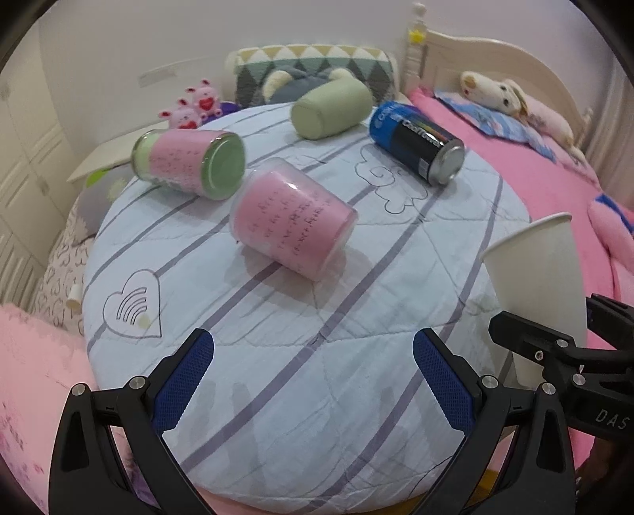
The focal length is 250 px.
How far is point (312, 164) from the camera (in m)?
0.26
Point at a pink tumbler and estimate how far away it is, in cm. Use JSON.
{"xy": [285, 215], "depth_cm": 14.1}
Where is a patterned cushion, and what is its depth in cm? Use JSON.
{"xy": [371, 65], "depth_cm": 75.3}
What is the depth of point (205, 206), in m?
0.22
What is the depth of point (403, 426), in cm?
11.1
